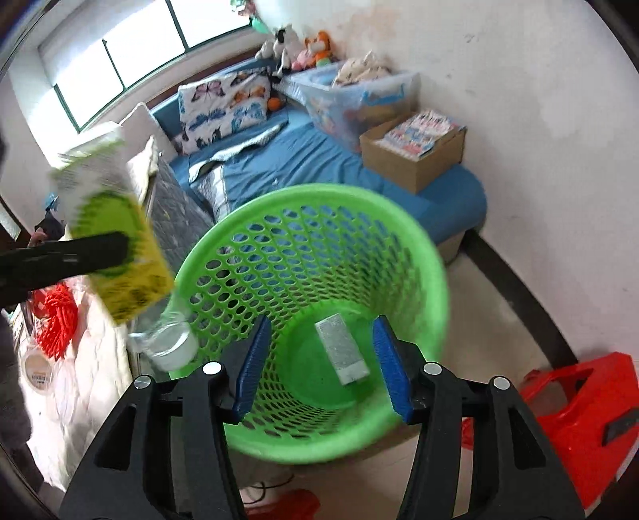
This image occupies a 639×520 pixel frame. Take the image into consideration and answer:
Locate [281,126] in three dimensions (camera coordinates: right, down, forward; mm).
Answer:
(-193, -638, 1067)

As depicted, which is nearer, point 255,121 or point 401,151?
point 401,151

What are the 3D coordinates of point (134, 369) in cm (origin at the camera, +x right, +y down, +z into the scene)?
(-16.7, 10.0, 15.5)

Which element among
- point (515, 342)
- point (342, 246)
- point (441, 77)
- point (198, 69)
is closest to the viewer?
point (342, 246)

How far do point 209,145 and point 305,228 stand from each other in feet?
4.08

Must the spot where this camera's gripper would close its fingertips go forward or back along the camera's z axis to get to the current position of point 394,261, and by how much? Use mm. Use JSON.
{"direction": "forward", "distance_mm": 139}

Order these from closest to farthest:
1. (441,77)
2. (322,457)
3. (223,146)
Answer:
(322,457), (441,77), (223,146)

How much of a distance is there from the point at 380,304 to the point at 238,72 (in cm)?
160.7

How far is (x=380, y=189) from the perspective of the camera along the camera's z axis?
0.66 meters

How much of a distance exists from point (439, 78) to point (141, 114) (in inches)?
63.82

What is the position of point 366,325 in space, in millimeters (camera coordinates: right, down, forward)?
(75, 114, 404)

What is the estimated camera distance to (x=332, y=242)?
1.095ft

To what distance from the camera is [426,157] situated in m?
0.56

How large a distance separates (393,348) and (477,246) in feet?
2.89

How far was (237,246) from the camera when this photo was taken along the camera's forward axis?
297 mm

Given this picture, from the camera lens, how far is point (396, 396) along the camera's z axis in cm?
7.4

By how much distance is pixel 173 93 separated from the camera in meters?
1.29

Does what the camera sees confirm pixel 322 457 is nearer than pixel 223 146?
Yes

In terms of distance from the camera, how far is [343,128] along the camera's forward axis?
0.74 metres

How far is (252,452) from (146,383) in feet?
0.36

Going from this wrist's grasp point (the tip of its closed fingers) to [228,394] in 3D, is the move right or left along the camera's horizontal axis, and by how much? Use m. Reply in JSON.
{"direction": "left", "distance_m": 0.032}

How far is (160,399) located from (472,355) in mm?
858

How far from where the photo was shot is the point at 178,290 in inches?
9.26

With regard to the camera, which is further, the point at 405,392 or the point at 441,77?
the point at 441,77

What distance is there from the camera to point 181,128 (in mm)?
1253

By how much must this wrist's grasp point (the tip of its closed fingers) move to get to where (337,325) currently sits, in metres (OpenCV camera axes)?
(0.022, 0.064, 0.230)

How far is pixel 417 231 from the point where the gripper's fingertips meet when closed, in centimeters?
13.7
